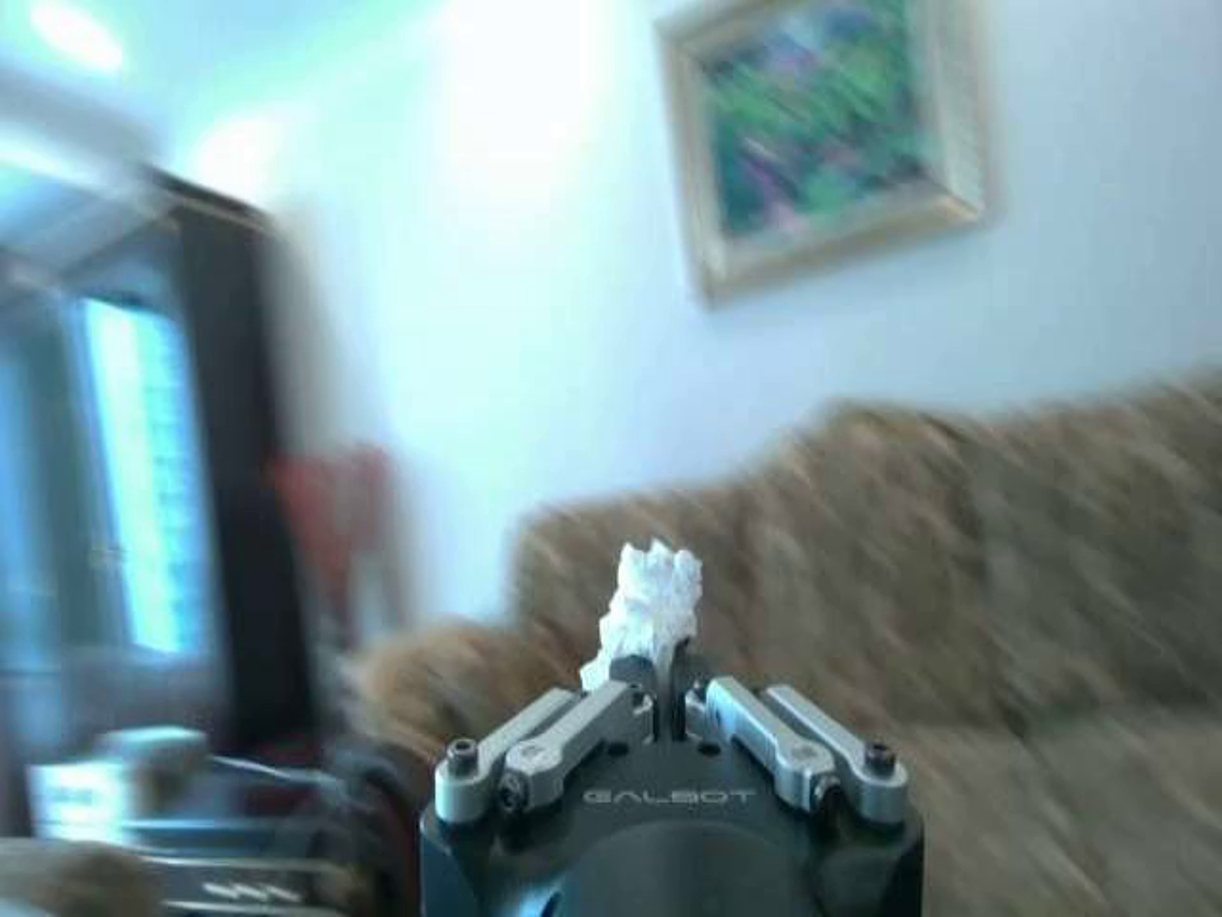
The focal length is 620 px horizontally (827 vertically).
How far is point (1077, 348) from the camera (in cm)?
139.1
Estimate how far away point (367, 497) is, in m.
2.13
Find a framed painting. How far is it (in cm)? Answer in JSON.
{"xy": [825, 123], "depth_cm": 156.4}
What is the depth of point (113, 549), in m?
2.13
